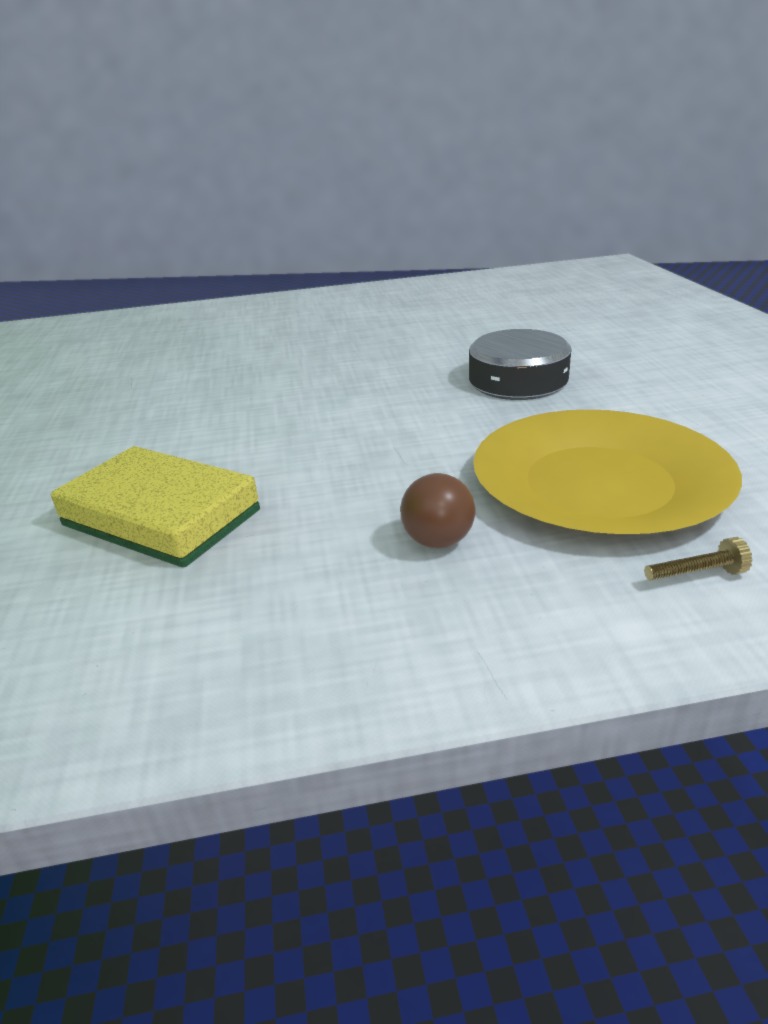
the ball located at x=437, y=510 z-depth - 37 cm
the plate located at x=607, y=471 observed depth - 45 cm
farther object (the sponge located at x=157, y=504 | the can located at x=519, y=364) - The can
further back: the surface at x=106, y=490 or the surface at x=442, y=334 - The surface at x=442, y=334
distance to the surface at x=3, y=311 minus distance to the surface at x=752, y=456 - 291 cm
